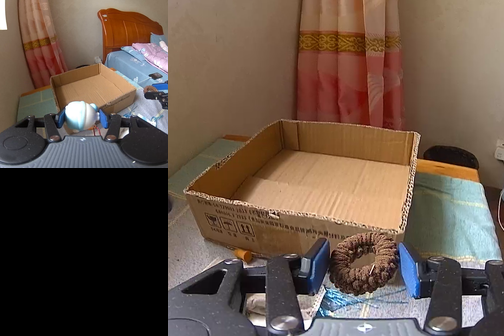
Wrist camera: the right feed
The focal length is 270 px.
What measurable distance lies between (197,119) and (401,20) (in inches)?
37.22

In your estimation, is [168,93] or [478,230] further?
[168,93]

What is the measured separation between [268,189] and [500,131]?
1.148 meters

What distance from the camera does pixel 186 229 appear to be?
1.100 ft

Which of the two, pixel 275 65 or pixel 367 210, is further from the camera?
pixel 275 65

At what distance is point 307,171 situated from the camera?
0.434m

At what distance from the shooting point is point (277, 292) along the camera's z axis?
72 millimetres

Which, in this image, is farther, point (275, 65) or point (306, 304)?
point (275, 65)

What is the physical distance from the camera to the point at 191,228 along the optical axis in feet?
1.109

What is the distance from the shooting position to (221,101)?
1.910 feet

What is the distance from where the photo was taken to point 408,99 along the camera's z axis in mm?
1186

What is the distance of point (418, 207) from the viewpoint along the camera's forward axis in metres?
0.367

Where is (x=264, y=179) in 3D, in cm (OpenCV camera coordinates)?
(-11.3, 1.7, 41.6)

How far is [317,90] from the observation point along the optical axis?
0.884 meters

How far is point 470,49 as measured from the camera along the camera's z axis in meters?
0.985

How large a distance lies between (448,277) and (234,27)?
66.7cm

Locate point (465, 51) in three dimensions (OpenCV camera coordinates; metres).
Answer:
(0.551, -0.521, 0.997)

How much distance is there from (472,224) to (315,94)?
699 mm

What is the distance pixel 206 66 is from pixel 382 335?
0.603 metres

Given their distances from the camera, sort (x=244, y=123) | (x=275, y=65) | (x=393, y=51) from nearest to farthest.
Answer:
(x=244, y=123) < (x=275, y=65) < (x=393, y=51)

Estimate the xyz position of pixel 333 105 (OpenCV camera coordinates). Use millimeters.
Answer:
(-10, -209, 887)

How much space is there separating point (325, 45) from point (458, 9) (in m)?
0.632

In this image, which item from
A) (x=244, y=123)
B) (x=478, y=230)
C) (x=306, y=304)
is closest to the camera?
(x=306, y=304)
